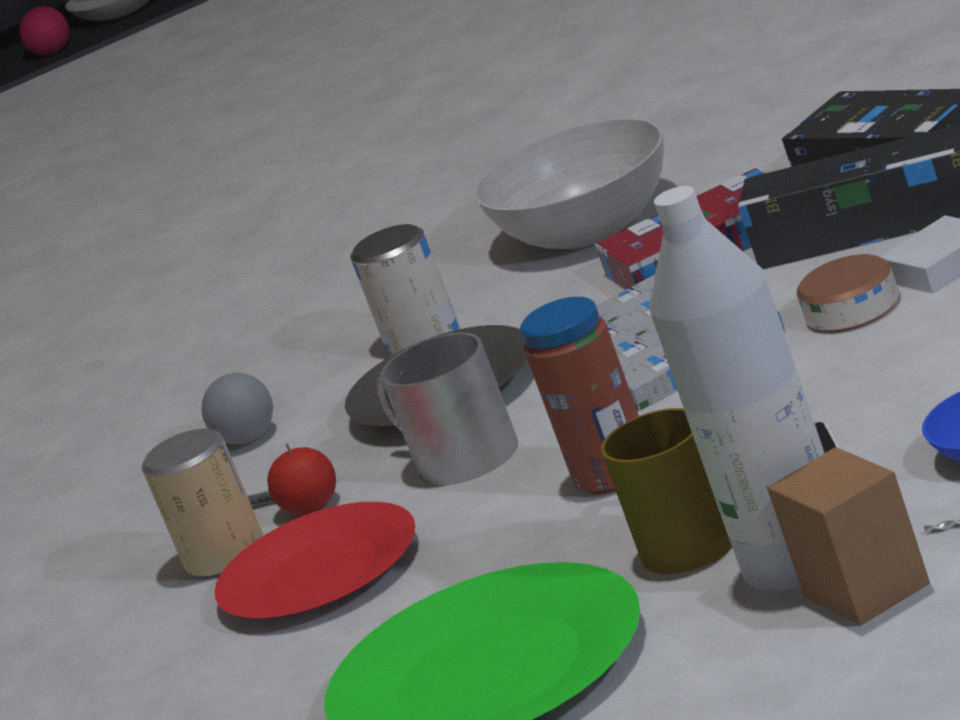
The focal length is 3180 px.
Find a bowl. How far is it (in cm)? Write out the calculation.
Pixel: (572, 175)
Opposite edges: (489, 217), (662, 159)
Apparent size = √((662 − 489)² + (217 − 159)²) = 182 px
Actual size ≈ 17.7 cm
Distance from the camera = focal length × actual size / apparent size = 3180 × 17.7 / 182 = 309.3 cm
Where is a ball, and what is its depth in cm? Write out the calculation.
Pixel: (237, 407)
Opposite edges: (209, 386), (266, 428)
Apparent size = √((266 − 209)² + (428 − 386)²) = 71 px
Actual size ≈ 6.5 cm
Distance from the camera = focal length × actual size / apparent size = 3180 × 6.5 / 71 = 291.1 cm
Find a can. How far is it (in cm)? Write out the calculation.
Pixel: (847, 293)
Opposite edges: (801, 308), (893, 278)
Apparent size = √((893 − 801)² + (308 − 278)²) = 97 px
Actual size ≈ 8.3 cm
Distance from the camera = focal length × actual size / apparent size = 3180 × 8.3 / 97 = 272.1 cm
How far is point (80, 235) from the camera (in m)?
3.670
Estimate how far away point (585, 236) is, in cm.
308.1
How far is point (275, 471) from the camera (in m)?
2.760
